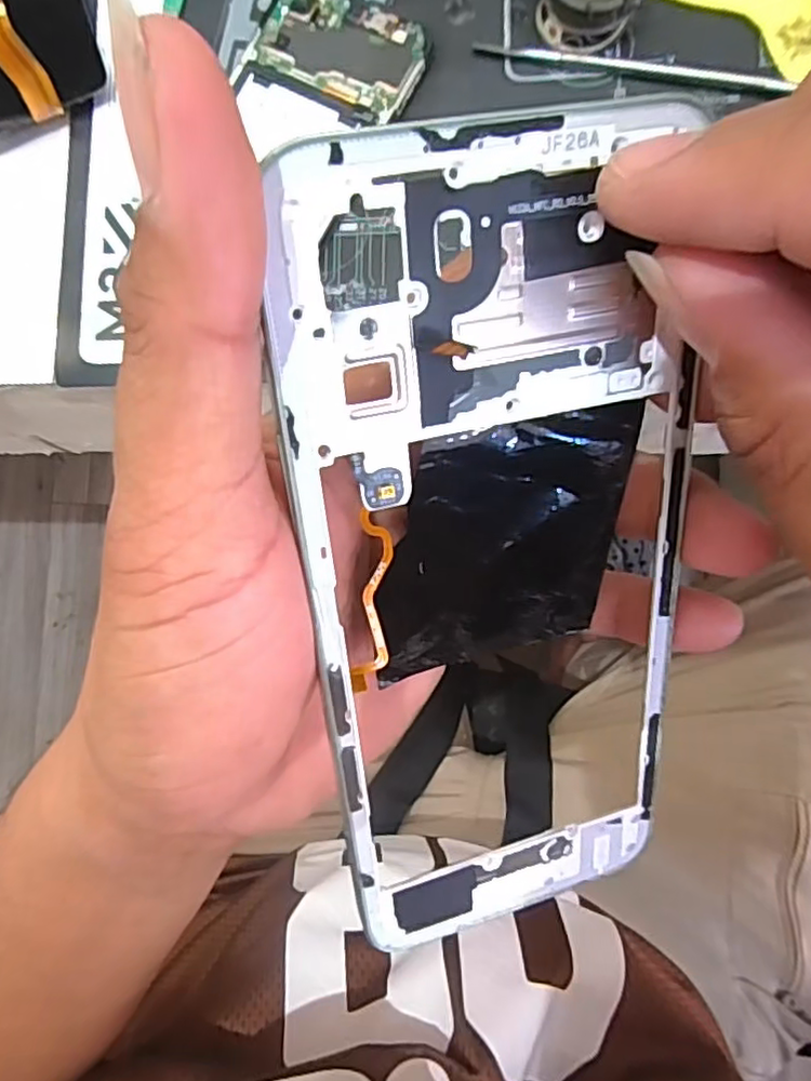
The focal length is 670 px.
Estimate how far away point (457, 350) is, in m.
0.130
